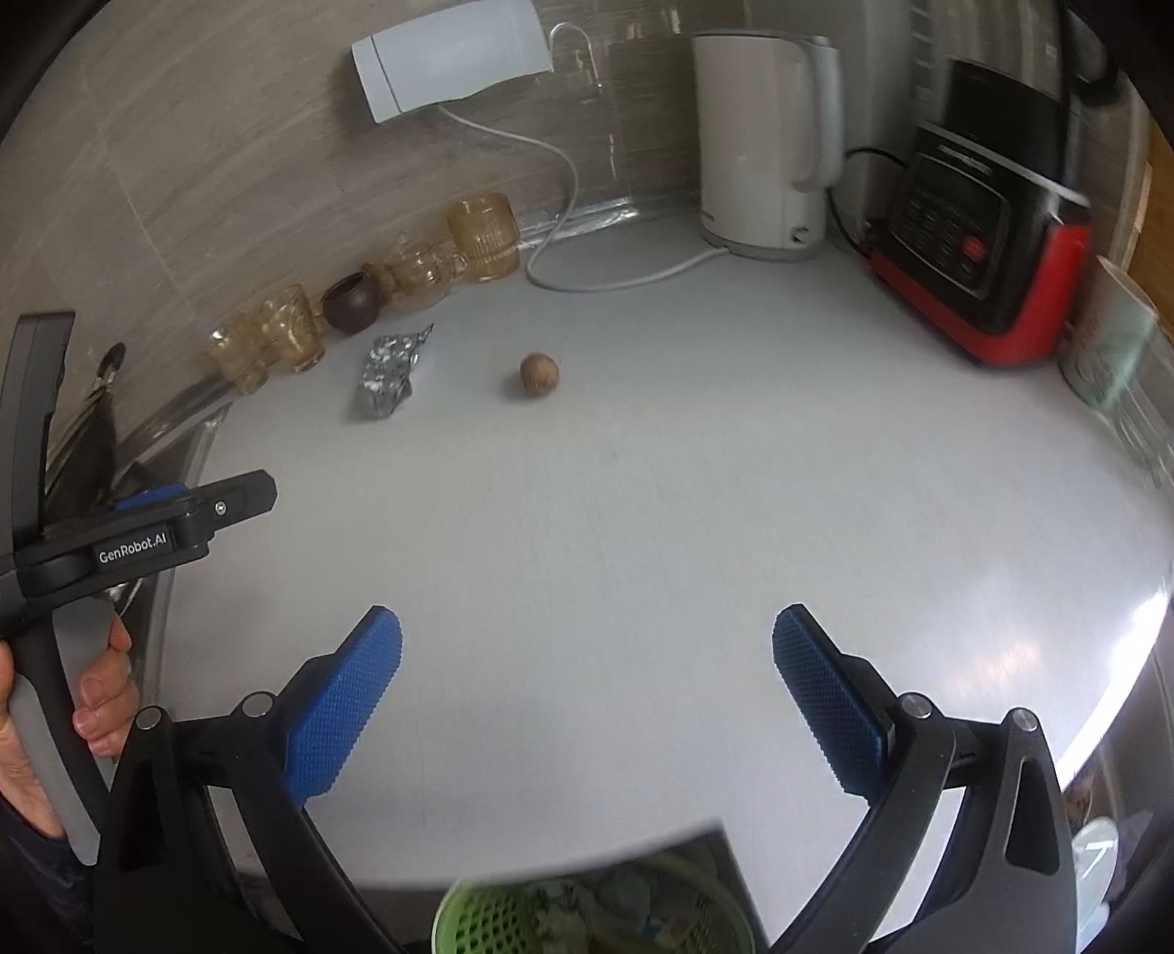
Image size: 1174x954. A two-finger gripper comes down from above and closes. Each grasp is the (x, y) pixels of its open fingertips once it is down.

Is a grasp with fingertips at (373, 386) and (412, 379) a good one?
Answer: No

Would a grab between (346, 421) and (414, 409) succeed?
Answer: No

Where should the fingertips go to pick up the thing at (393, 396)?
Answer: [[354, 397], [431, 384]]

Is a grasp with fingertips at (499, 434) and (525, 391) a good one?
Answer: No

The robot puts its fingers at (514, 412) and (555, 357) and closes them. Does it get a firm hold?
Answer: Yes

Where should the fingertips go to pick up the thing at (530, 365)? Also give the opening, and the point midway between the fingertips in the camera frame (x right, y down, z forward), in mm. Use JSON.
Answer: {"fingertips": [[504, 384], [583, 383]], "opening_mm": 63, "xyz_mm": [-33, -75, 335]}

